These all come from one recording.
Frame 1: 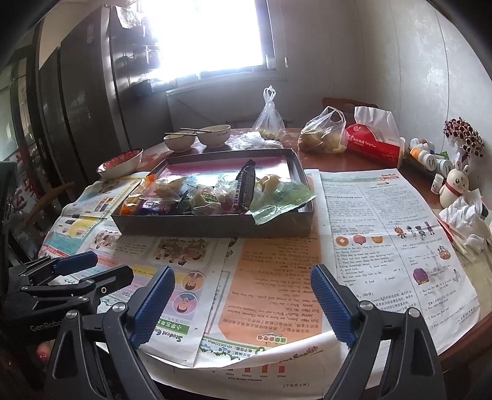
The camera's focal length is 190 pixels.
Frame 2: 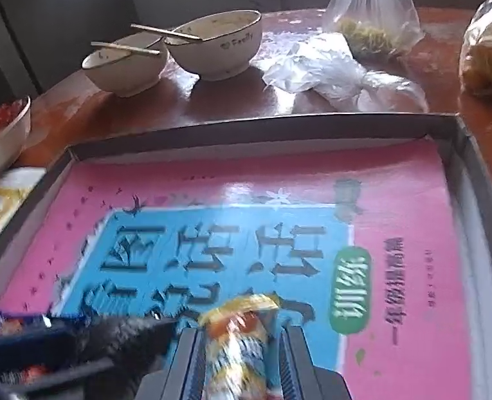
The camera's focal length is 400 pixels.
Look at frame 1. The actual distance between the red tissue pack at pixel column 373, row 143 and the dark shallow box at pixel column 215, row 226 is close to 463 millimeters.
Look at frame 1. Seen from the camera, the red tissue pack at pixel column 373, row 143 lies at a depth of 391 millimeters.
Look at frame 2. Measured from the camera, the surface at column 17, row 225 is 259 millimeters away.
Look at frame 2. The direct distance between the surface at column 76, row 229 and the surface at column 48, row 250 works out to 26 millimeters.
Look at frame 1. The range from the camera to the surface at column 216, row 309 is 171 millimeters.
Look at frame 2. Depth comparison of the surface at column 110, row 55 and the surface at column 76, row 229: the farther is the surface at column 110, row 55.
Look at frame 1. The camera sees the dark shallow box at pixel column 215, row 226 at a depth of 236 millimeters.
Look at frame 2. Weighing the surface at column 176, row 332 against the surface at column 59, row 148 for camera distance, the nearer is the surface at column 176, row 332.
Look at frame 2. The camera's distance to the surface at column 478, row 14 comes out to 323 millimeters.
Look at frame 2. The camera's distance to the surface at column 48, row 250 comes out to 259 millimeters.
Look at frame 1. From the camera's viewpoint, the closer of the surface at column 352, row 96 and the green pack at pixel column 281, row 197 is the green pack at pixel column 281, row 197.
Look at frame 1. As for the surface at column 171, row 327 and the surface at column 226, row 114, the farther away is the surface at column 226, row 114.
